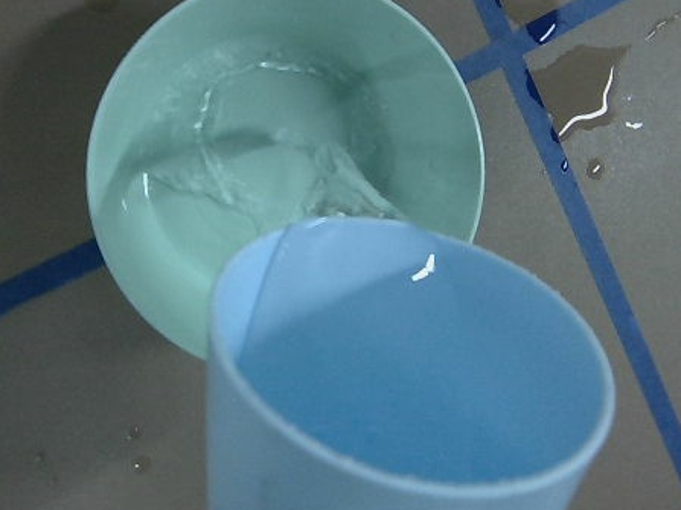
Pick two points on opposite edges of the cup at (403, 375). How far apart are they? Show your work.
Real size ≈ 7.2 cm
Opposite edges: (209, 375), (611, 375)
Apparent size = 611 - 209 = 402 px
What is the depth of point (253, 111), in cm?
24.3
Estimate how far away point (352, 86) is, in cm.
24.4
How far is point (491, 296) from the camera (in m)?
0.145
